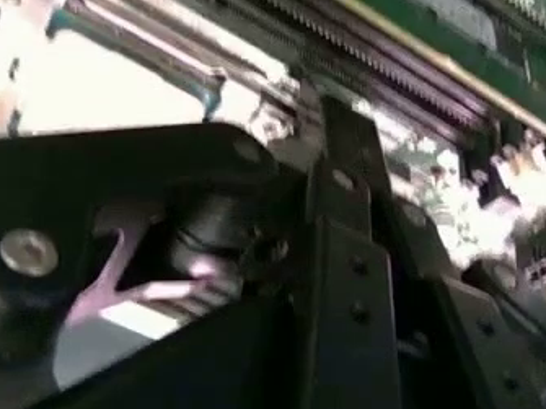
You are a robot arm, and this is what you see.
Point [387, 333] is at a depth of 81 mm.
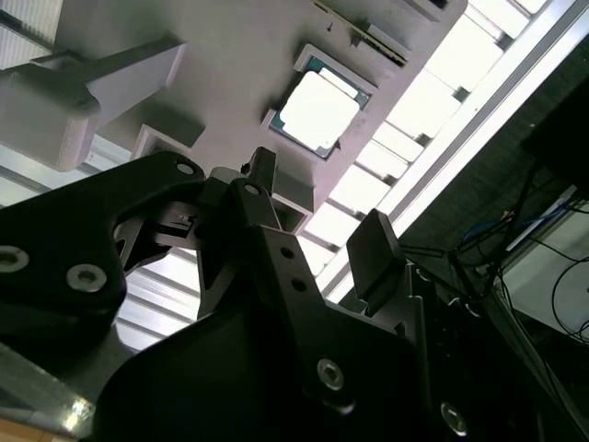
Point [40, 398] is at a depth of 58 mm.
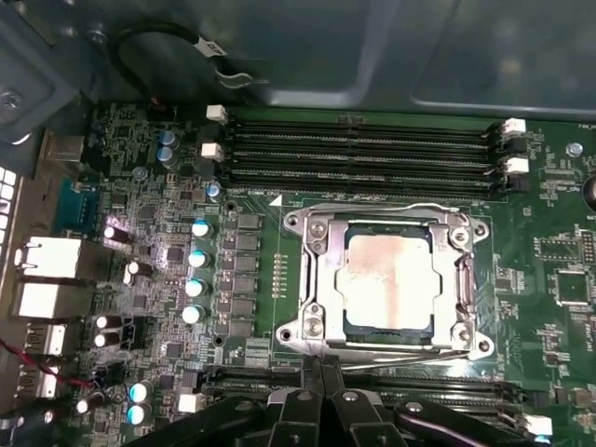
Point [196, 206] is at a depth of 192 mm.
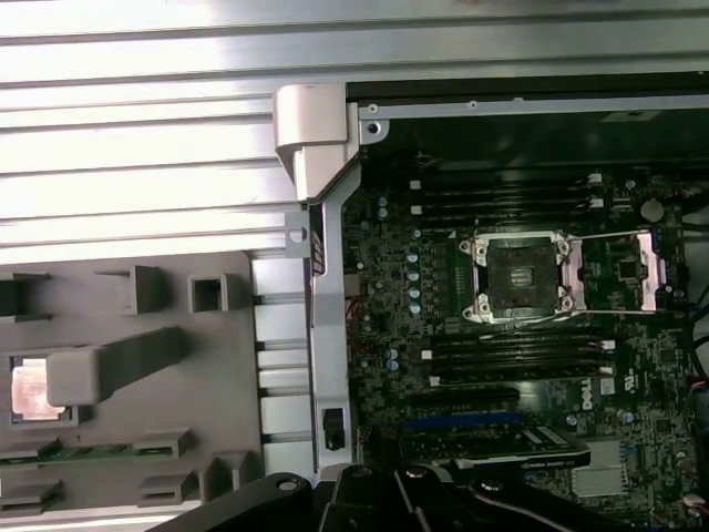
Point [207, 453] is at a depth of 370 mm.
